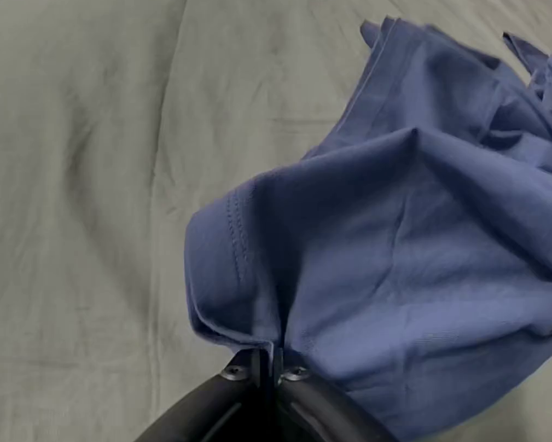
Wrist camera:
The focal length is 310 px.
<question>Estimate how far from the lens the surface at (314, 227) is. Report lengths in cm. Digits only.</question>
<answer>12.3</answer>
<question>Next, the distance between the surface at (399, 223) and the surface at (373, 104). Report lengths in cm. Digits only.</question>
<answer>7.6</answer>
<question>Could you estimate how far the surface at (141, 306) is from the camera, in cm? Digits only.</question>
<answer>11.9</answer>
